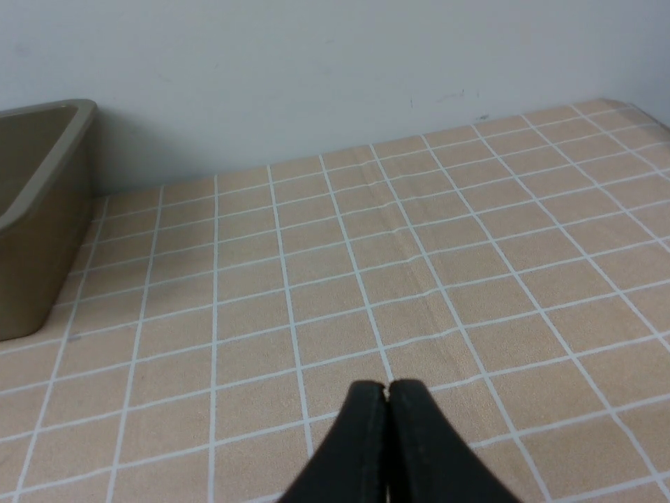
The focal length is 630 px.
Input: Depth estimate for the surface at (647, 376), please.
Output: approx. 308 millimeters
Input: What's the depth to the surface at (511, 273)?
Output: approx. 393 millimeters
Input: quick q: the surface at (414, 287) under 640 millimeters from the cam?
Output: yes
